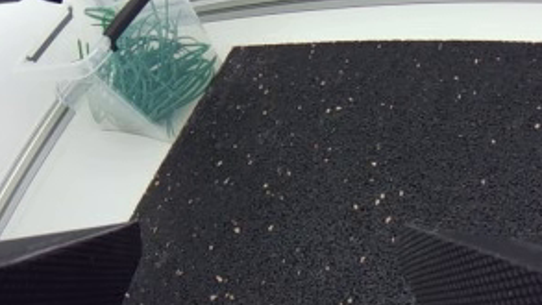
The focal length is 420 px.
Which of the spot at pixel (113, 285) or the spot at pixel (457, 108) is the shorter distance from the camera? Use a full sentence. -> Between the spot at pixel (457, 108) and the spot at pixel (113, 285), the nearer to the camera turns out to be the spot at pixel (113, 285).
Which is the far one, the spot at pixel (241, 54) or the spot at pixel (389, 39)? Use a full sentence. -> Comparing how far the spot at pixel (241, 54) and the spot at pixel (389, 39) are from the camera, the farther is the spot at pixel (241, 54).
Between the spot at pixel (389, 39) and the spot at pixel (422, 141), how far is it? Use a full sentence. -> Measured in 3D, the distance from the spot at pixel (422, 141) to the spot at pixel (389, 39) is 0.147 metres.
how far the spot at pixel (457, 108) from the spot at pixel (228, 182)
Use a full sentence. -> Measured in 3D, the distance from the spot at pixel (457, 108) to the spot at pixel (228, 182) is 0.239 metres.
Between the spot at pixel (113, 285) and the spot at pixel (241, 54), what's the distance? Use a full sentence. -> The 3D distance between the spot at pixel (113, 285) and the spot at pixel (241, 54) comes to 0.499 metres.
